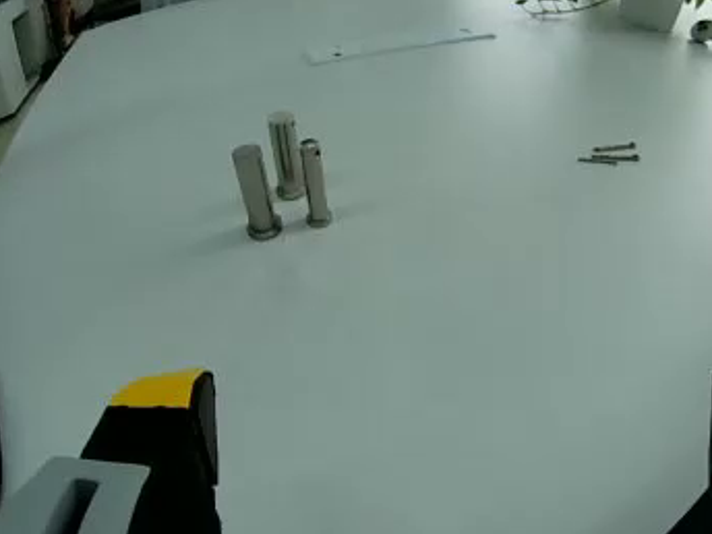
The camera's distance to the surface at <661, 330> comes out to 23 cm.
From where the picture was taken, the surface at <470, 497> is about 19 cm away.
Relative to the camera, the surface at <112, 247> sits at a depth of 35 cm.
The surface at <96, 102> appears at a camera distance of 58 cm.
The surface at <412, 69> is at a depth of 51 cm.
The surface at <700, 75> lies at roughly 45 cm from the camera.
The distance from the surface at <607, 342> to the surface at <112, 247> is 39 cm.
